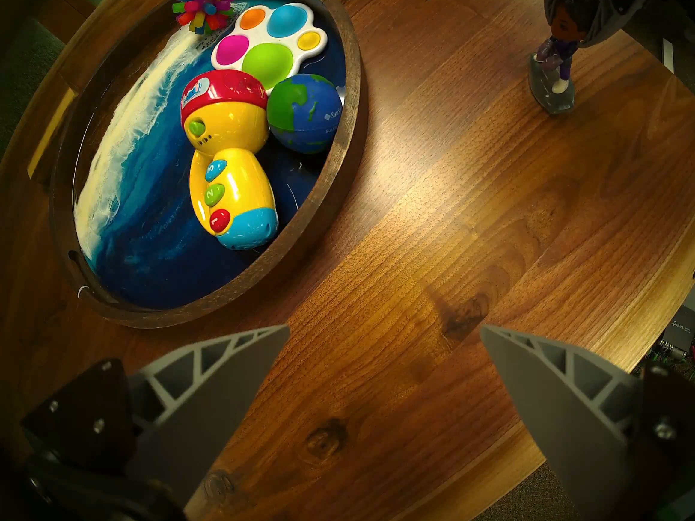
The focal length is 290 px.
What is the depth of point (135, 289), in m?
0.277
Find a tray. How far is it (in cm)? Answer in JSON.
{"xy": [348, 78], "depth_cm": 23.7}
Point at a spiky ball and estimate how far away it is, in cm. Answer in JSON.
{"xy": [203, 4], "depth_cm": 26.3}
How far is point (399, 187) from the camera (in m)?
0.269
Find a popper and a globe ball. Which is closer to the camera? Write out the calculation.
Popper: pixel (270, 42), depth ≈ 28.5 cm
Globe ball: pixel (306, 112), depth ≈ 21.2 cm
Comparison: 21.2 < 28.5
Answer: globe ball
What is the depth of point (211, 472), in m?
0.257
